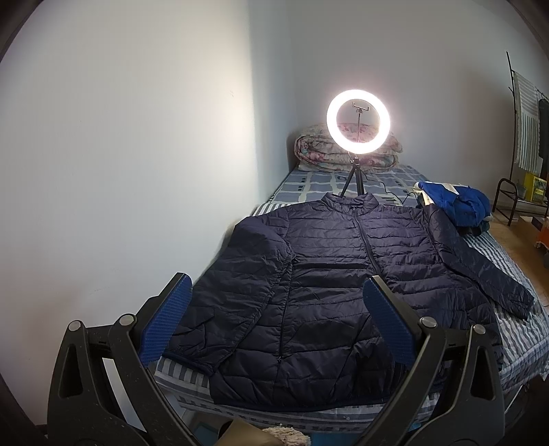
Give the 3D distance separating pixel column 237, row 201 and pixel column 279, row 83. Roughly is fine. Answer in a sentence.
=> The distance separating pixel column 237, row 201 and pixel column 279, row 83 is roughly 87 centimeters.
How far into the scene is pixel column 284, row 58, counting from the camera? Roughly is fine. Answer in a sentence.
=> From the viewpoint of this photo, pixel column 284, row 58 is 117 centimeters away.
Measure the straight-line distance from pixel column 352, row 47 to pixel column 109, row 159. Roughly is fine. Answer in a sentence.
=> The actual distance between pixel column 352, row 47 and pixel column 109, row 159 is close to 195 centimeters.
